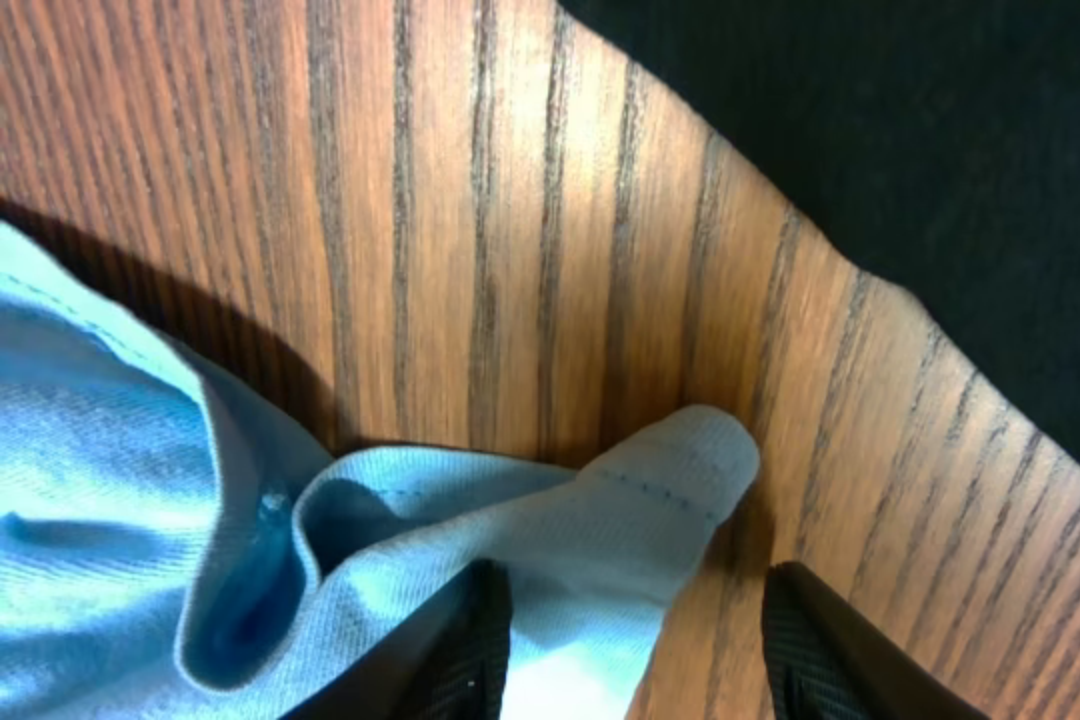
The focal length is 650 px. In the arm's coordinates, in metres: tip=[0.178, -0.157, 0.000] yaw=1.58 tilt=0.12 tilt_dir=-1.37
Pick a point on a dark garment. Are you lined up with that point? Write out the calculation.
Dark garment: pixel (1021, 147)
Going straight down, the gripper lands at: (632, 595)
Offset right in the image ≈ 0.042 m
Offset up in the image ≈ 0.063 m
Image right, in the arm's axes = (cos(yaw), sin(yaw)) = (cos(1.58), sin(1.58)) = (-0.009, 1.000)
Image up, in the arm's axes = (-sin(yaw), cos(yaw)) = (-1.000, -0.009)
Move = offset right × image right + offset up × image up = 0.042 × (-0.009, 1.000) + 0.063 × (-1.000, -0.009) = (-0.063, 0.041) m
Target = tip + move = (0.178, -0.157) + (-0.063, 0.041) = (0.115, -0.116) m
Distance to move = √((-0.063)² + 0.041²) = 0.075 m
Lined up (within 0.02 m)? 0.075 ≥ 0.02, so no
